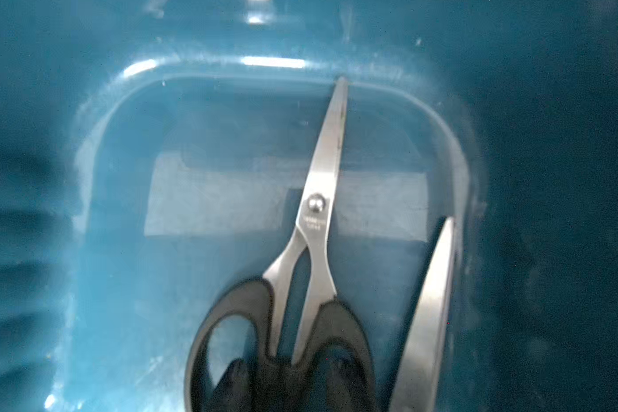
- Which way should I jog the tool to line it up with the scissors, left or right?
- left
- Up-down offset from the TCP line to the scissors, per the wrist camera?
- up 1.7 cm
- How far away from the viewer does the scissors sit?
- 10.0 cm
